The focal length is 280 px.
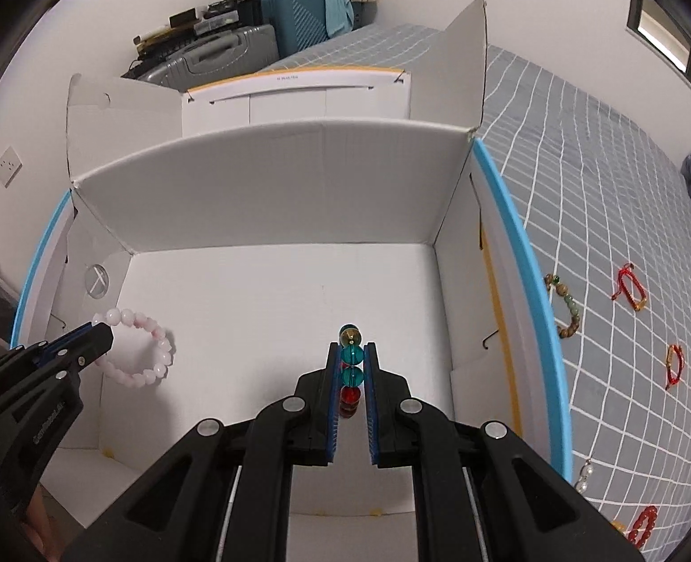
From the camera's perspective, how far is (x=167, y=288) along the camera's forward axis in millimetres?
225

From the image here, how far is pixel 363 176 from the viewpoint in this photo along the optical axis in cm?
17.5

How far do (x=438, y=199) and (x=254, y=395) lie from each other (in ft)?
0.649

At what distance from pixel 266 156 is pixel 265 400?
0.168 metres

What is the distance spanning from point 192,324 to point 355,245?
15.9 centimetres

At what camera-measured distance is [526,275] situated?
9.8 cm

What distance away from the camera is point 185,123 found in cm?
32.1

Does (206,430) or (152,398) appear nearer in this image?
(206,430)

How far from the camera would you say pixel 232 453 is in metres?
0.061

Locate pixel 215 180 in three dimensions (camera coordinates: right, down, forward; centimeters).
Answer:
(-9.4, -7.2, 17.3)

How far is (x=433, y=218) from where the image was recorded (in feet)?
0.684

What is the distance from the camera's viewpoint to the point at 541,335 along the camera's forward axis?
0.086 m

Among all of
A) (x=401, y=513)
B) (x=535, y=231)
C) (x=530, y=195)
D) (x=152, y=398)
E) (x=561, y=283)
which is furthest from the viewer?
(x=530, y=195)

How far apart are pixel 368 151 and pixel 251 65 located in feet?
2.488

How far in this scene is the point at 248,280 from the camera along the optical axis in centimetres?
22.7

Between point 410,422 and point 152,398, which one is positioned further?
point 152,398

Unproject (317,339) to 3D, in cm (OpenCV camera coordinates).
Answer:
(-2.1, 4.4, 20.2)

